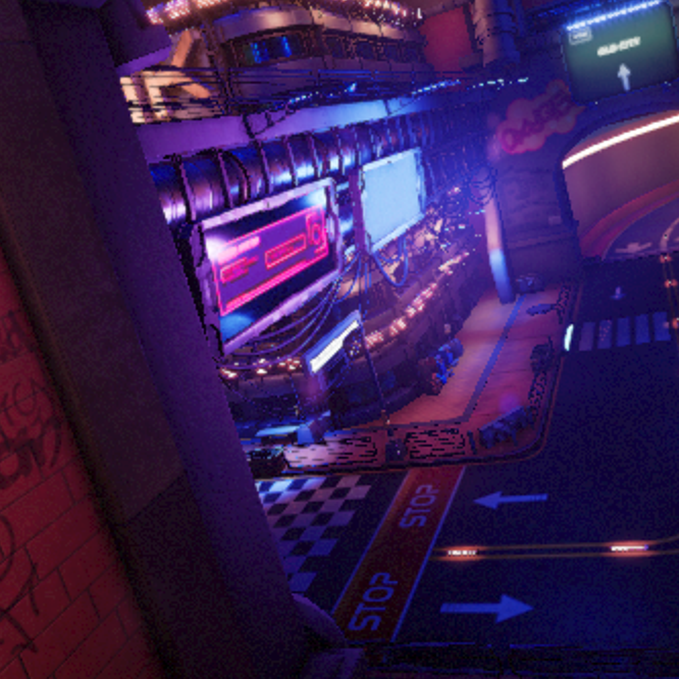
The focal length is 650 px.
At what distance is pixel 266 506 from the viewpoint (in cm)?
3150

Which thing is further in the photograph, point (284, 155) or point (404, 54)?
point (404, 54)

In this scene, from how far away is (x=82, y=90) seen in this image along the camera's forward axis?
35.3 ft

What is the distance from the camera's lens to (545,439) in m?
28.9

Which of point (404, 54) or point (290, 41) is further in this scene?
point (404, 54)

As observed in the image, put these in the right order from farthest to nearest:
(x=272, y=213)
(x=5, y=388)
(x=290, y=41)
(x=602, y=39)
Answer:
(x=602, y=39) → (x=290, y=41) → (x=272, y=213) → (x=5, y=388)

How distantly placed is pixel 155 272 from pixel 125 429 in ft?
11.3

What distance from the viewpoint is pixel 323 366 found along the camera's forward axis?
26.2m

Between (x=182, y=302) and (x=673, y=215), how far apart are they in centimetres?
6093

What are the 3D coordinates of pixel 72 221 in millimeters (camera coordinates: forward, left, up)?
(8885, 3432, 1622)

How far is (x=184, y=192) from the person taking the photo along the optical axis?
14735 mm

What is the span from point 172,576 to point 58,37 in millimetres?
8317

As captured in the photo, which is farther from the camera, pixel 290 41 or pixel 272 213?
pixel 290 41

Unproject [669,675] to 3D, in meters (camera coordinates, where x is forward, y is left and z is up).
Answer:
(15.75, -7.86, -7.79)

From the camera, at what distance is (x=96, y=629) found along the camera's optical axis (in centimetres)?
913

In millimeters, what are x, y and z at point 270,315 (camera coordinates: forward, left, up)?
(16835, 1649, 742)

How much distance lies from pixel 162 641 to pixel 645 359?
97.2 feet

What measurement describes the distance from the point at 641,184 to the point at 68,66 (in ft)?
228

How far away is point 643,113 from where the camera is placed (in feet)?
147

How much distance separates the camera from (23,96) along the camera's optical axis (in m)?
8.38

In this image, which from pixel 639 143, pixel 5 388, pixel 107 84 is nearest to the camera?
pixel 5 388

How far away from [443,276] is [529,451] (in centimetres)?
1734

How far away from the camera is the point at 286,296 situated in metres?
17.8
